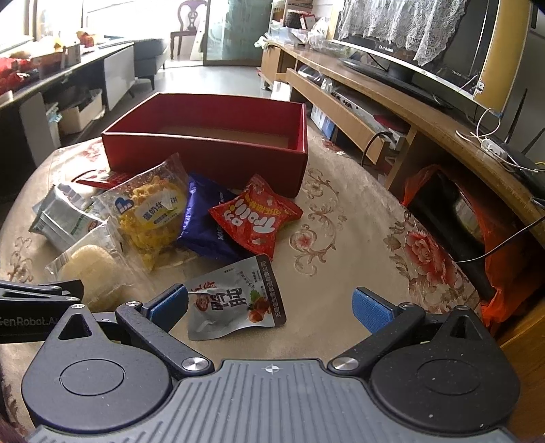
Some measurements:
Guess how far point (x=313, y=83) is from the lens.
70.0 centimeters or so.
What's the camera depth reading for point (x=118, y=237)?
It's about 21.7 centimeters away.
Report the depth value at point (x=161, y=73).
I'd say 186.9 centimeters.
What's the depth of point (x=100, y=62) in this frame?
It's 72.0 centimeters away.
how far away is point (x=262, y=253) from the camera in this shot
Depth: 24.2 centimeters.
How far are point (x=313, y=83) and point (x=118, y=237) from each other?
Just about 72.8 centimeters.
